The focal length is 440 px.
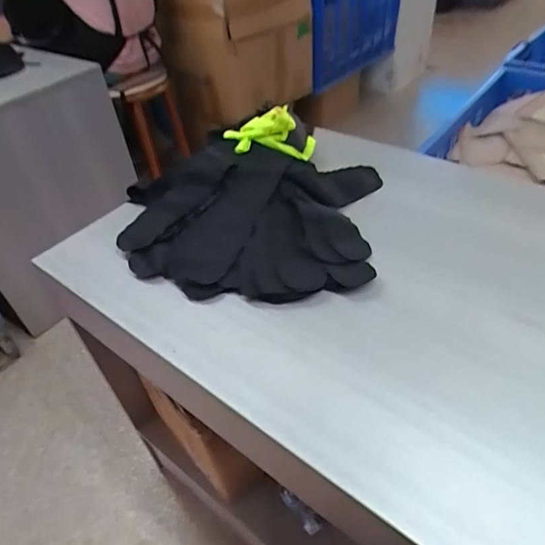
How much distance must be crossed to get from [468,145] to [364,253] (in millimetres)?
1016

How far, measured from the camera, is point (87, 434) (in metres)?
1.234

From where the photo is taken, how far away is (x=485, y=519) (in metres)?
0.372

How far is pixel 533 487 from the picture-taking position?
1.270ft

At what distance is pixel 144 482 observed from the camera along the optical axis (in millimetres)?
1132

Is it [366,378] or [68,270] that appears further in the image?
[68,270]

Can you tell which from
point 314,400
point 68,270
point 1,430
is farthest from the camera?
point 1,430

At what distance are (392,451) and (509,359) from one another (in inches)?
7.04

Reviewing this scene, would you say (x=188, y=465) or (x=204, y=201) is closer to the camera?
(x=204, y=201)

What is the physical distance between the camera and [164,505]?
3.585 ft

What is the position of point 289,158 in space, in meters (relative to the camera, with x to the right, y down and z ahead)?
(0.028, -0.187, 0.719)

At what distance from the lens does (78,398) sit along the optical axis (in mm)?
1302

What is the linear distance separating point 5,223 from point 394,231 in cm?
128.8

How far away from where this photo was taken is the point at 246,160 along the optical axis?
2.323 ft

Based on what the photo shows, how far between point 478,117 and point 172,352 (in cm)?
153.5

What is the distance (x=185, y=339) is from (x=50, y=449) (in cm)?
95.0

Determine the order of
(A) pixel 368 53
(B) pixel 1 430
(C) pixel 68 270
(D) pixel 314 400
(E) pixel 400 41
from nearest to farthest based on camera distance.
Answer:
(D) pixel 314 400 < (C) pixel 68 270 < (B) pixel 1 430 < (A) pixel 368 53 < (E) pixel 400 41

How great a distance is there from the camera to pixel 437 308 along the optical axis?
1.784 ft

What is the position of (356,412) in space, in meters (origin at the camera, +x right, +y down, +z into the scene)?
(0.088, 0.147, 0.456)

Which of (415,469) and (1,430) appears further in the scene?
(1,430)

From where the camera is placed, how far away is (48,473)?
1168mm

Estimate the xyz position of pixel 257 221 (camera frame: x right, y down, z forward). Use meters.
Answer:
(-0.022, -0.076, 0.643)

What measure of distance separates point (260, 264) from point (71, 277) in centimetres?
27.9
